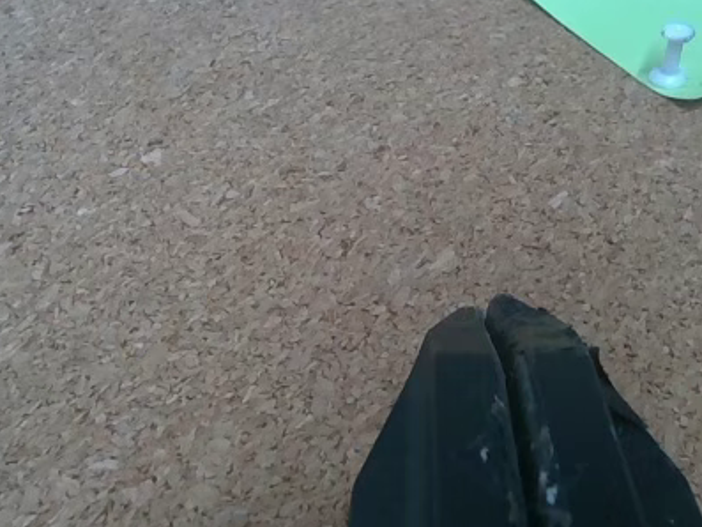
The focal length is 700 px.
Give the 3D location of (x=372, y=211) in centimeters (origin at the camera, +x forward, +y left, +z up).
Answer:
(12.4, -0.4, 0.9)

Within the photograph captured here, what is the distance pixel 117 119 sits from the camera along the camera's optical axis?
147mm

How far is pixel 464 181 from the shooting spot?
0.13m

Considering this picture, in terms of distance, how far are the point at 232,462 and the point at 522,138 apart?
0.08 m

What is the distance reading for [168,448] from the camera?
0.323 ft

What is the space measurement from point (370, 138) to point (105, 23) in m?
0.08

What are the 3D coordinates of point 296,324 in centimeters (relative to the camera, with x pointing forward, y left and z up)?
(11.0, 0.8, -1.0)

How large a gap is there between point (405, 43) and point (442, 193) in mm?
49

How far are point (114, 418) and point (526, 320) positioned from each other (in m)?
0.06

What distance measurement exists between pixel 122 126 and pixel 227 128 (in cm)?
2.1

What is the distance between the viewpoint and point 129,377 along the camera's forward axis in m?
0.11

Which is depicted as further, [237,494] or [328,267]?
[328,267]

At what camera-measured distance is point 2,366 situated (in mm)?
110

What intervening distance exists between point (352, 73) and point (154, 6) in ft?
0.19

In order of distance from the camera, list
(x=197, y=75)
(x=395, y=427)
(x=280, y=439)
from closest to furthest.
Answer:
(x=395, y=427) → (x=280, y=439) → (x=197, y=75)

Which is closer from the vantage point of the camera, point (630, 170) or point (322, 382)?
point (322, 382)

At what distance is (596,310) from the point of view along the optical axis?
106 millimetres

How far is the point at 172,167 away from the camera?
0.14 metres

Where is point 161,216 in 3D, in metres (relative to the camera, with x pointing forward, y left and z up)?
(0.128, 0.033, 0.008)

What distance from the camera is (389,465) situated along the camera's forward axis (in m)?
0.07

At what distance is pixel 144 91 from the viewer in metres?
0.15

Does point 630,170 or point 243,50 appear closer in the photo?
point 630,170

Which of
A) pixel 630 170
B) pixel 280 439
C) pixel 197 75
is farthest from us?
pixel 197 75
